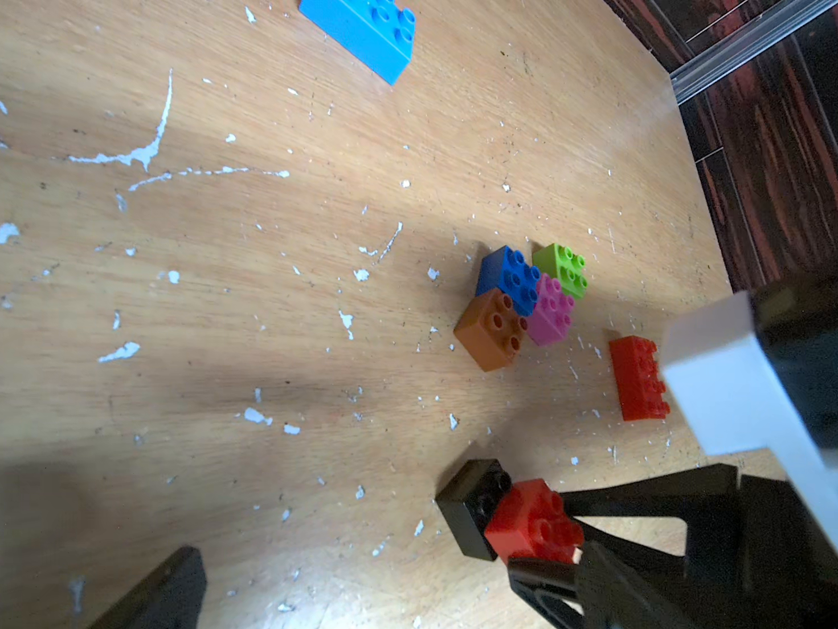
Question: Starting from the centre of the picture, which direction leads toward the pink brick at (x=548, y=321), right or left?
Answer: right

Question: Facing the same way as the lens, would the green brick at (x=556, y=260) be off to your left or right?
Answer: right

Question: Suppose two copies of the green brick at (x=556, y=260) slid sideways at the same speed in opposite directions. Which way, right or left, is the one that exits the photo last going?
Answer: left

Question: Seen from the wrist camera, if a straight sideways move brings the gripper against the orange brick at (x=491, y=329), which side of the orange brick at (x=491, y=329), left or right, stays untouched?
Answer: right

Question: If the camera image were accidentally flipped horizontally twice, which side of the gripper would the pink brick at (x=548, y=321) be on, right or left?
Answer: right

